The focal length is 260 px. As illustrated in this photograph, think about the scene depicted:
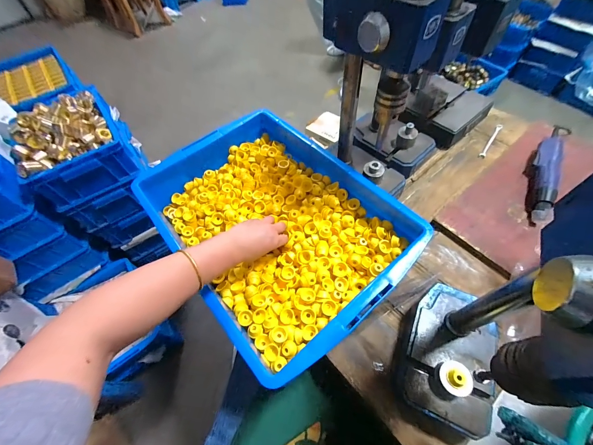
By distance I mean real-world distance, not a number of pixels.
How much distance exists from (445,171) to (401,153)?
0.119 m

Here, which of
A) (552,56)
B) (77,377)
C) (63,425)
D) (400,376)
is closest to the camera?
(63,425)

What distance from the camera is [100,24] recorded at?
2038 millimetres

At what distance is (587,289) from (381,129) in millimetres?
382

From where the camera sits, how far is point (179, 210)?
0.586 m

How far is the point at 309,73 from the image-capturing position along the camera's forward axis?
2023mm

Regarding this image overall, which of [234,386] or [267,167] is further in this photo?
[267,167]

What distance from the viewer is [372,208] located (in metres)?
0.523

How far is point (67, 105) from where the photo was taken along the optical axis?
0.774 m

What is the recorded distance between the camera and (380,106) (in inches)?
16.95

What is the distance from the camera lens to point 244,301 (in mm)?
460

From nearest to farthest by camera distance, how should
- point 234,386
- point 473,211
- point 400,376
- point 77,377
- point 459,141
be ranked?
point 77,377 < point 400,376 < point 234,386 < point 473,211 < point 459,141

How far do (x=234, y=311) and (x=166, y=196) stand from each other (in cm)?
32.3

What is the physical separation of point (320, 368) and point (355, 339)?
104mm

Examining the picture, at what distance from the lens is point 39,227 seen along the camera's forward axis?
0.765m

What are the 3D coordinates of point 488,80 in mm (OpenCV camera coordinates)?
(1105, -820, 1526)

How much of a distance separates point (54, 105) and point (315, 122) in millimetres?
1031

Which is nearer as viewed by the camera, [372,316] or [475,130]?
[372,316]

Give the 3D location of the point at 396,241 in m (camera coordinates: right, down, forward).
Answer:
(0.178, 0.033, 0.470)

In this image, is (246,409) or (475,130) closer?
(246,409)

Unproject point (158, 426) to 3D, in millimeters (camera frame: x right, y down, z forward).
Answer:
(-478, 706, 915)

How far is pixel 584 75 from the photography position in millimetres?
1353

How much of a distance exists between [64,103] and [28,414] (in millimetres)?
911
